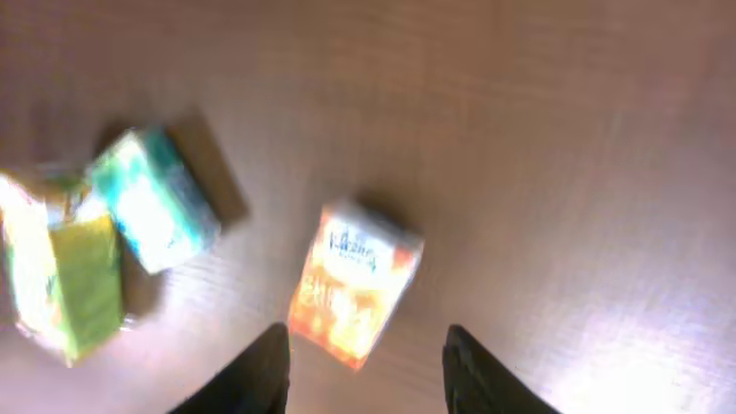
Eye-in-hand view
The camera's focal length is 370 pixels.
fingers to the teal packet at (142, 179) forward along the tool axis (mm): 133
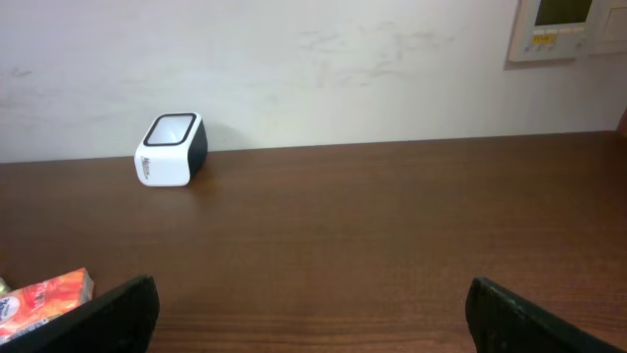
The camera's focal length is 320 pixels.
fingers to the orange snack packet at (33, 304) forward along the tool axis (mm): 136
